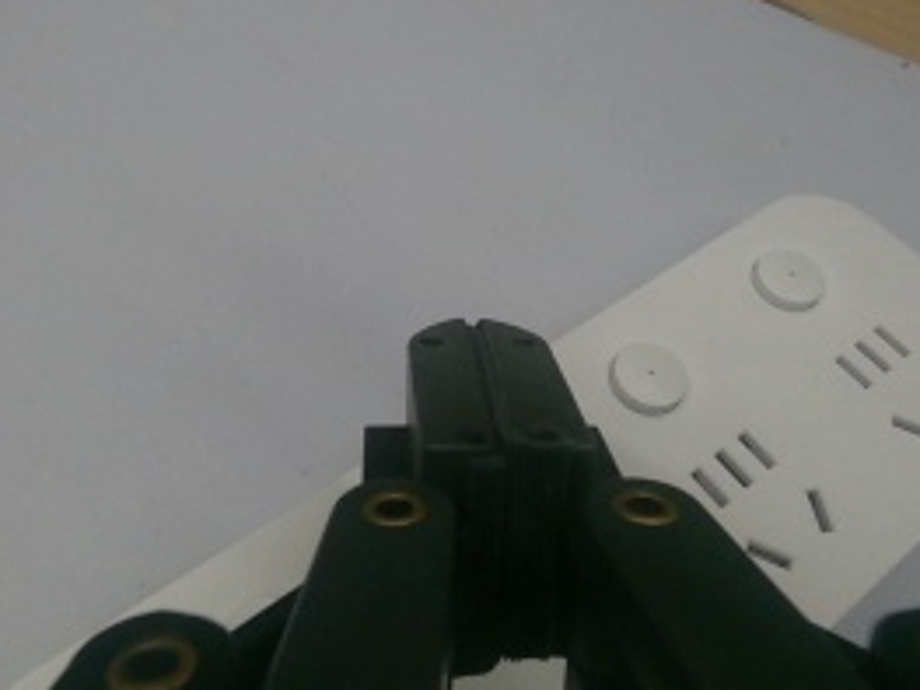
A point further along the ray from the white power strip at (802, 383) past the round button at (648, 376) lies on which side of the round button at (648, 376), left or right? left
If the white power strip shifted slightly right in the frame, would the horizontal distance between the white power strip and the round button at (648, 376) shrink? no
